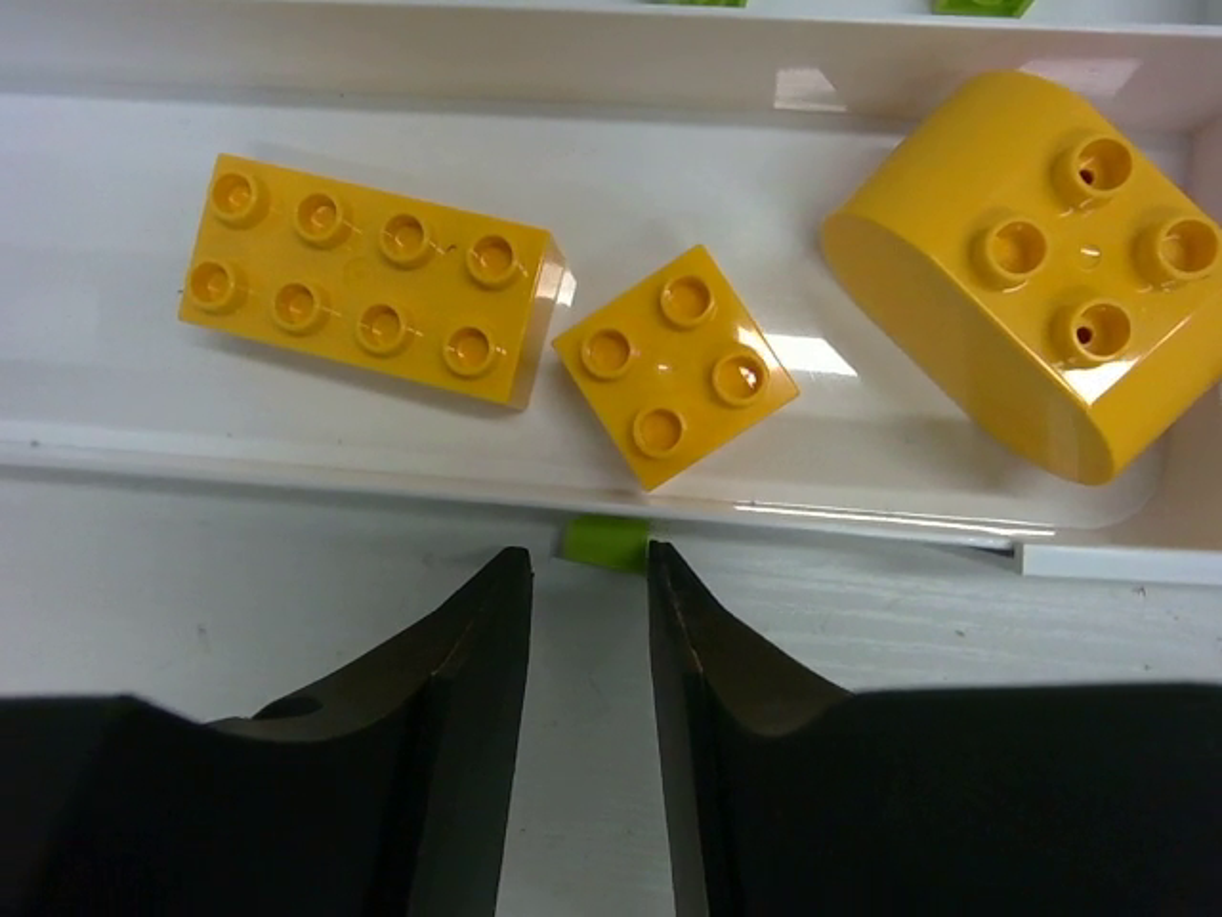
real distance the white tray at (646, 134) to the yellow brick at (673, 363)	2.1 inches
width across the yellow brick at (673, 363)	1.2 inches
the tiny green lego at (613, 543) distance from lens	5.9 inches
